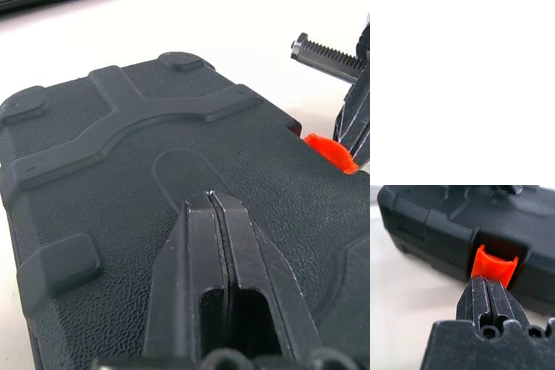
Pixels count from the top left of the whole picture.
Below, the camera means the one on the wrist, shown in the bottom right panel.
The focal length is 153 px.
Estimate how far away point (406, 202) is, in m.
0.114
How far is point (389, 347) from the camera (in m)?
0.110
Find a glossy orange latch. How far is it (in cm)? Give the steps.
Position in the image: (494, 266)
Endpoints: (474, 260), (513, 273)
Size in pixels = √((513 - 474)² + (273 - 260)²) = 41 px
Actual size ≈ 2.7 cm
Depth = focal length × actual size / size in pixels = 153 × 2.7 / 41 = 10.1 cm
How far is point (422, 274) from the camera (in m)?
0.149
